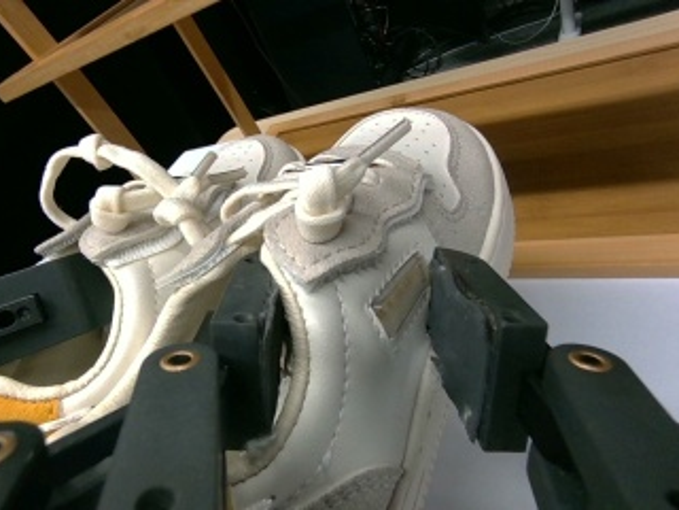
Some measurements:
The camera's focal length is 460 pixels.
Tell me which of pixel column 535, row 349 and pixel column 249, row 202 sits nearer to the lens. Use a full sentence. Between pixel column 535, row 349 and pixel column 249, row 202, the one that comes first in depth is pixel column 535, row 349.
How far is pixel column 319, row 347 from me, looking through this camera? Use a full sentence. Relative to the camera, pixel column 319, row 347 sits at a depth of 3.3 inches.
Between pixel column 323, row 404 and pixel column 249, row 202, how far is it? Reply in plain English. Straight-line distance, pixel column 249, row 202 to pixel column 323, row 404: 2.5 inches.
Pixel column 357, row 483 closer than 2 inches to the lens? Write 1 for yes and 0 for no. 0
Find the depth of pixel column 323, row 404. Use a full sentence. The distance from the camera to pixel column 323, row 404 is 3.2 inches.
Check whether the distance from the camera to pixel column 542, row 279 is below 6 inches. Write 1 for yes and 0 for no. 0
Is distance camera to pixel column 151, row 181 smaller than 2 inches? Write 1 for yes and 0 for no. 0
